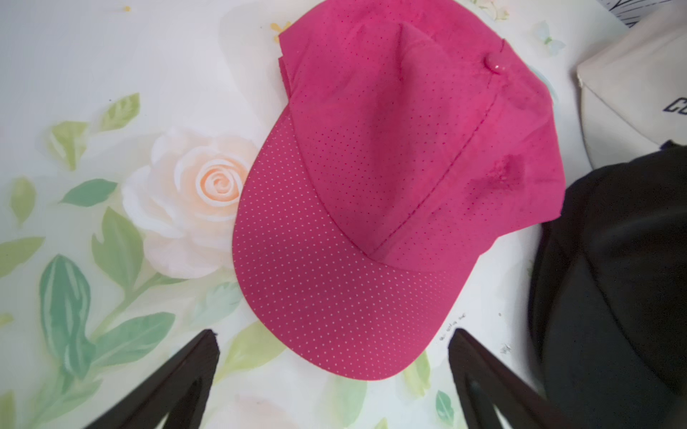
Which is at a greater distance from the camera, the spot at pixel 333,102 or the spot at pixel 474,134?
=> the spot at pixel 333,102
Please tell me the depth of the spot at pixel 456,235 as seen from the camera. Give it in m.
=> 0.147 m
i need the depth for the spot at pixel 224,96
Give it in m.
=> 0.179 m
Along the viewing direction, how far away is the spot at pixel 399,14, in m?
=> 0.168 m
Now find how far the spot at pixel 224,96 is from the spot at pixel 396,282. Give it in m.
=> 0.175 m
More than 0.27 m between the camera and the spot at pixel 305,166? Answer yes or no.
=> no
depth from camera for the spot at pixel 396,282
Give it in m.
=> 0.158 m
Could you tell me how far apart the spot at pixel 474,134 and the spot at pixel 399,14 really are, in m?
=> 0.106 m
